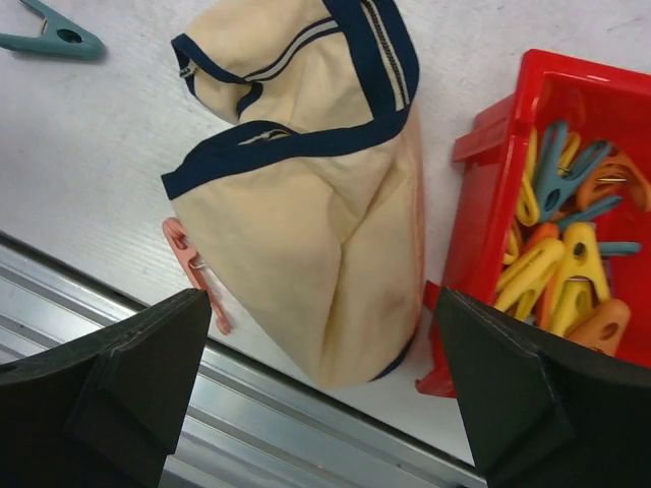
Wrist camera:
Prompt: Suppose this picture is shown in a mirrored, selfie-style preview. Does the teal clip at pixel (62,38) appear on the right or left side of the orange clip at pixel (186,254)?
Response: Right.

Prompt: Suppose someone mistakenly exchanged the positions of the teal clip at pixel (62,38) and the orange clip at pixel (186,254). Would the teal clip at pixel (62,38) end up on the left or right of the orange clip at pixel (186,254) from this camera's view?
Response: Right.

